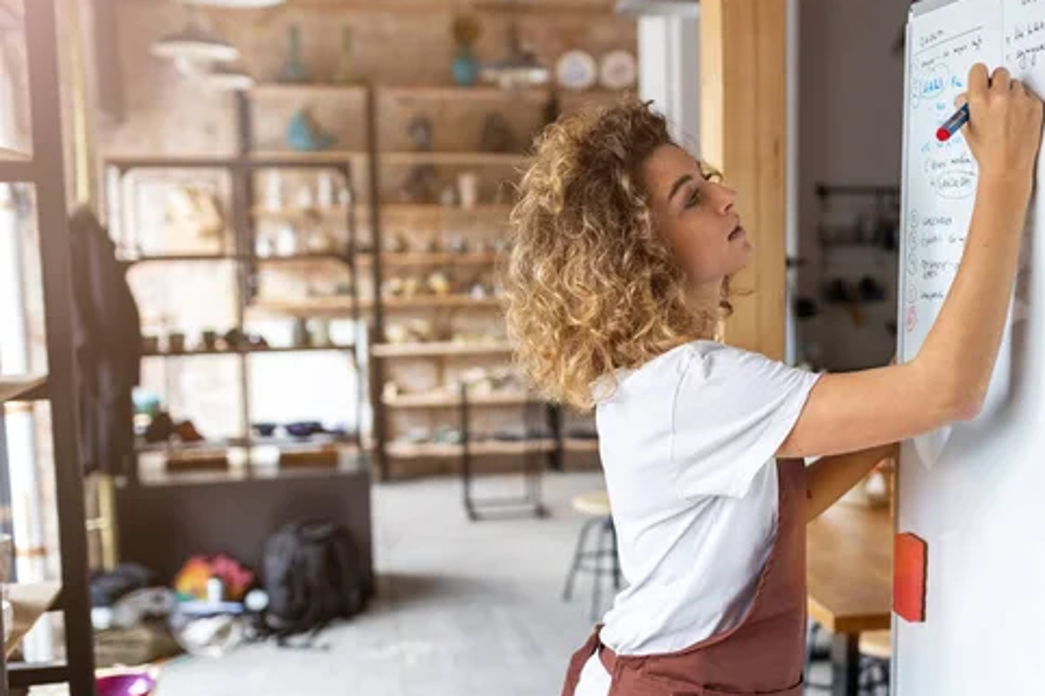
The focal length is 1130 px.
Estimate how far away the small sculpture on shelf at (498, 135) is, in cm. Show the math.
Opposite edges: (497, 112), (497, 153)
Physical size ≈ 26.9 cm
Apparent size = 153 - 112 = 41 px
Depth = focal length × physical size / apparent size = 1130 × 26.9 / 41 = 741.4 cm
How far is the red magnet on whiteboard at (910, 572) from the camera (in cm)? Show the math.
Opposite edges: (911, 532), (909, 622)
Physical size ≈ 12.0 cm
Apparent size = √((911 - 909)² + (622 - 532)²) = 90 px
Depth = focal length × physical size / apparent size = 1130 × 12.0 / 90 = 150.7 cm
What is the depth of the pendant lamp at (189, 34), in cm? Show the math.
Opposite edges: (150, 47), (238, 54)
Physical size ≈ 36.3 cm
Apparent size = √((238 - 150)² + (54 - 47)²) = 88 px
Depth = focal length × physical size / apparent size = 1130 × 36.3 / 88 = 466.1 cm
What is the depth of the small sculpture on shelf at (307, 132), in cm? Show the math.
Opposite edges: (285, 138), (334, 138)
Physical size ≈ 31.3 cm
Apparent size = 334 - 285 = 49 px
Depth = focal length × physical size / apparent size = 1130 × 31.3 / 49 = 721.8 cm
